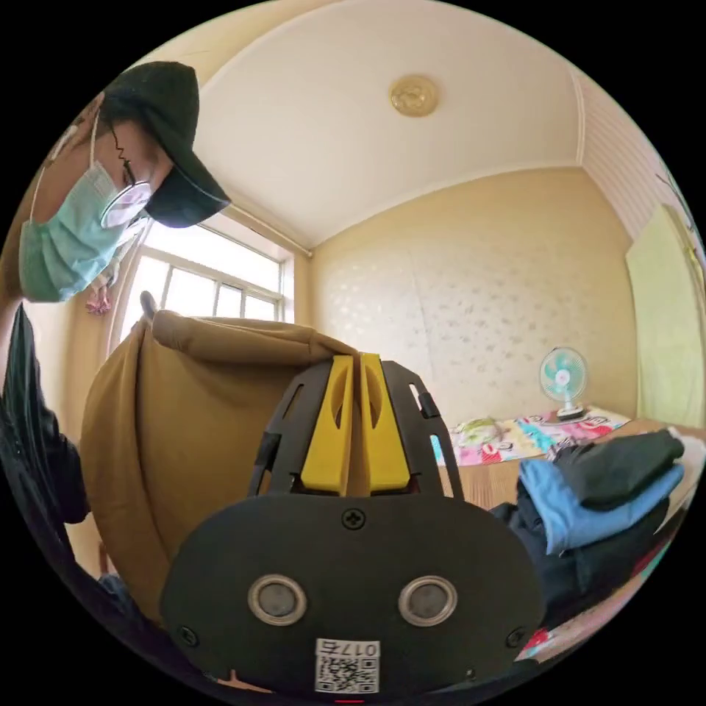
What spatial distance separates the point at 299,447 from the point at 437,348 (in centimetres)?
185.4

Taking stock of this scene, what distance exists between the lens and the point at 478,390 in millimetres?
1489

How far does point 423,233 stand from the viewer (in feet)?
6.168

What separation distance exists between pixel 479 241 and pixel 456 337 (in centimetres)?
97.6

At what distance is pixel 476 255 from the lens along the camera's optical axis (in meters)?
1.544

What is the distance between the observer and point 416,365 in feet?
6.039

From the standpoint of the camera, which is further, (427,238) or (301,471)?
(427,238)

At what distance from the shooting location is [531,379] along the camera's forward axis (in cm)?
123.0

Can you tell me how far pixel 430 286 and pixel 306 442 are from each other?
2.048 meters

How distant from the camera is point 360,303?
230.2cm

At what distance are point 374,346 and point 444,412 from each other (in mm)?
963

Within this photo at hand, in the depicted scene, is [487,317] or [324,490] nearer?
[324,490]

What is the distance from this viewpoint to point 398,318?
1998 millimetres

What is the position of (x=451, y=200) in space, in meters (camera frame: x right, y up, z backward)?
(1.086, 1.747, -1.683)

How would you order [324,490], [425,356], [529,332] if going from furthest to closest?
[425,356]
[529,332]
[324,490]

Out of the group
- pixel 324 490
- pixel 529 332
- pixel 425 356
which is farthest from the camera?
pixel 425 356

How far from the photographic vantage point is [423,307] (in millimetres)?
1851

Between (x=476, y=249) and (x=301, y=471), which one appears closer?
(x=301, y=471)

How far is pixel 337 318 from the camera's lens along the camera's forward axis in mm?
2499

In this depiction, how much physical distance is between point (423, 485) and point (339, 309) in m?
2.527

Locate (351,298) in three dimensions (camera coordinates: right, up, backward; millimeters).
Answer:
(-12, 734, -2399)

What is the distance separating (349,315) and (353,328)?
0.559 feet

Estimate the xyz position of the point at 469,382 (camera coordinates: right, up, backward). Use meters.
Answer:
(0.982, -0.184, -1.544)
